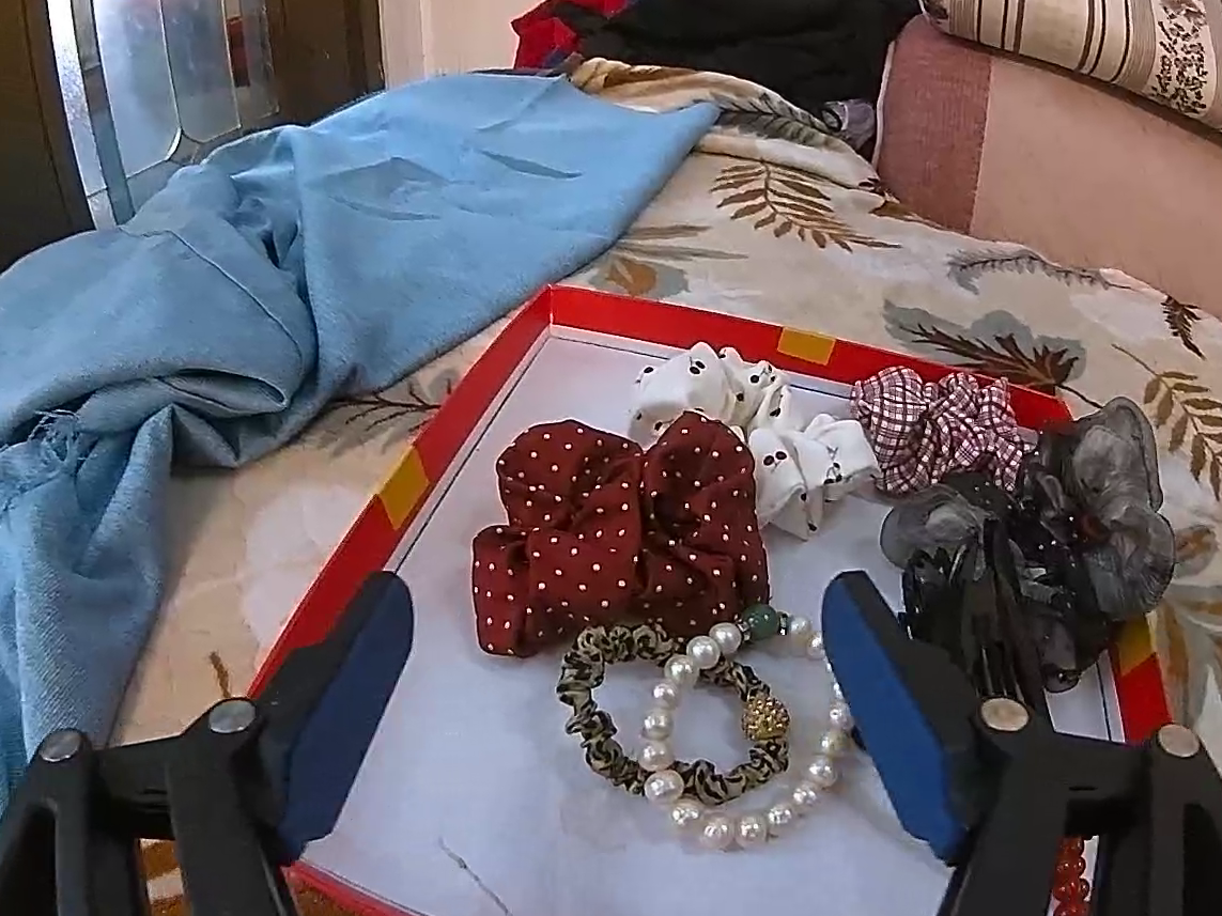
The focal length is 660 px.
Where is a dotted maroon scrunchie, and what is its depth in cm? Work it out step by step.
Pixel: (615, 531)
Edges: (473, 546), (754, 511)
Size in pixels = sqrt((754 - 473)^2 + (546 - 511)^2) = 283 px
Real size: about 8.5 cm
Distance = focal length * real size / size in pixels = 660 * 8.5 / 283 = 19.8 cm
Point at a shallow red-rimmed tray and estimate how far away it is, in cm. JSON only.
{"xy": [478, 836], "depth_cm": 14.1}
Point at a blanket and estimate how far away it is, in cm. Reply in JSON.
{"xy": [294, 270], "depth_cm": 32.0}
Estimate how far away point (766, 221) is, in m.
0.470
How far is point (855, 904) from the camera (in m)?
0.127
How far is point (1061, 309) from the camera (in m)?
0.407
